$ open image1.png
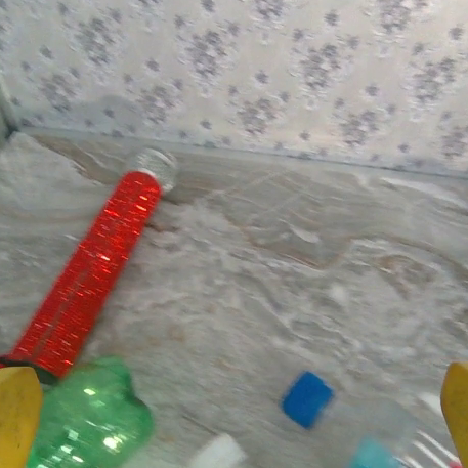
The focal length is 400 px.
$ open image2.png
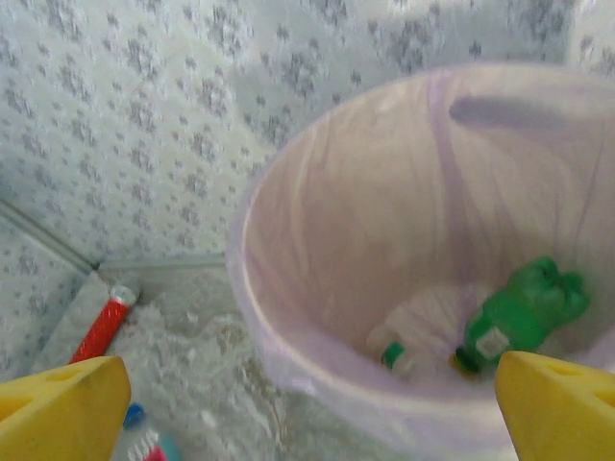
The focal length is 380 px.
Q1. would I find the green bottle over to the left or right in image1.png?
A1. left

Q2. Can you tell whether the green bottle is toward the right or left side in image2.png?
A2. right

